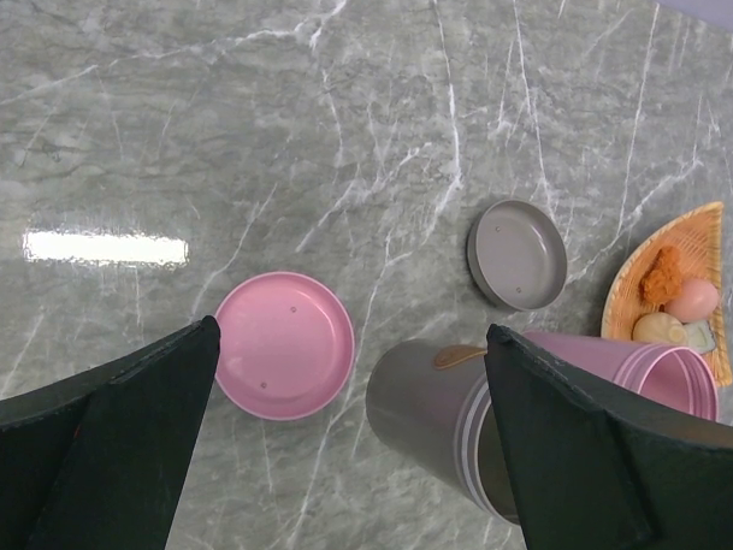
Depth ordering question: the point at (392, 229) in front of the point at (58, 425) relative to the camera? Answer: Nope.
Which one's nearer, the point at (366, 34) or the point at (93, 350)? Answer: The point at (93, 350).
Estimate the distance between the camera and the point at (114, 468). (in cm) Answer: About 9.1 cm.
